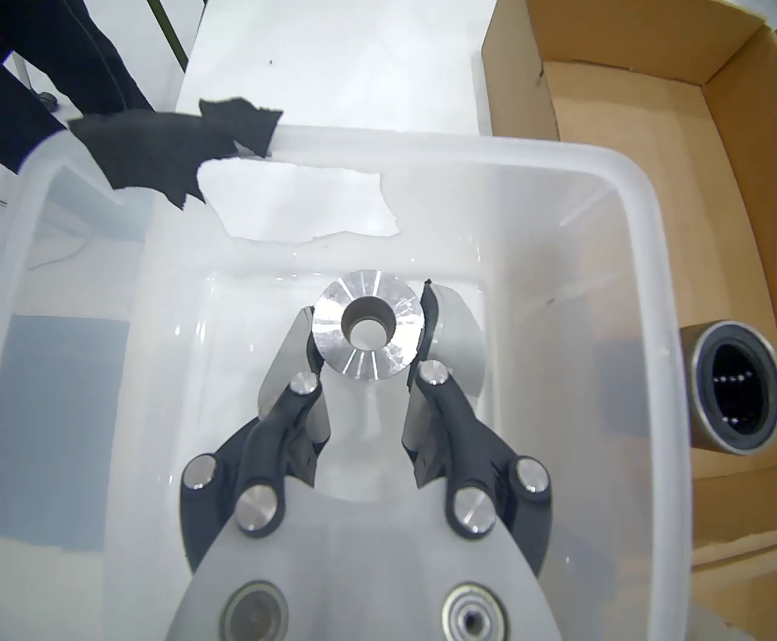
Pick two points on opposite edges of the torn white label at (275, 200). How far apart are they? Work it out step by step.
True size ≈ 6.7 cm
Edges: (206, 200), (384, 200)
Size in pixels = 384 − 206 = 178 px
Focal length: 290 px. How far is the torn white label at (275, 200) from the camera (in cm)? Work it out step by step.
Distance from the camera = focal length × true size ÷ size in pixels = 290 × 6.7 ÷ 178 = 10.9 cm
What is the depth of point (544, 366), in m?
0.120
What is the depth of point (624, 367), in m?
0.080
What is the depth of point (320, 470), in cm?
15.5
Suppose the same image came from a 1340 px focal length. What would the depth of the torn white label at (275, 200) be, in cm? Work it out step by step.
Distance from the camera = focal length × true size ÷ size in pixels = 1340 × 6.7 ÷ 178 = 50.4 cm
